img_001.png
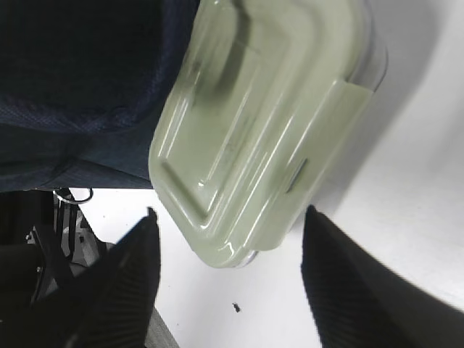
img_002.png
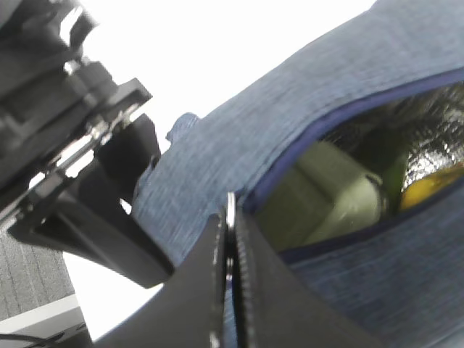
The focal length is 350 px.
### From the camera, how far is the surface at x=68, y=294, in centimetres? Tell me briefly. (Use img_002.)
Maybe 111.5 cm.

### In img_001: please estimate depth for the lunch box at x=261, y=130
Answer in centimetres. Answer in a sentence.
I'd say 15.1 cm.

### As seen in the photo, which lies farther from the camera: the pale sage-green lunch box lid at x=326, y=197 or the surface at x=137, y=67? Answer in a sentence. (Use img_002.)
The surface at x=137, y=67 lies farther out.

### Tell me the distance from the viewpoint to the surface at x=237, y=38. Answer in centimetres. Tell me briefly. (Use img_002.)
Approximately 42.1 cm.

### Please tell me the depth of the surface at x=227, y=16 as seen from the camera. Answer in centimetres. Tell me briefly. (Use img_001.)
Roughly 17.0 cm.

